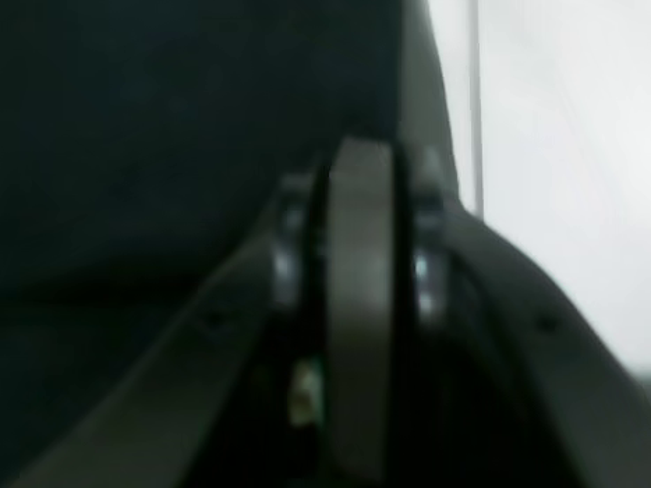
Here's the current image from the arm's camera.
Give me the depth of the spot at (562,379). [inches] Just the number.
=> 2.9
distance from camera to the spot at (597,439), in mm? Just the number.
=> 66
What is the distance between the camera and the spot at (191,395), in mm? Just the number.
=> 76
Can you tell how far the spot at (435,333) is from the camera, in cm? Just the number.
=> 9.5
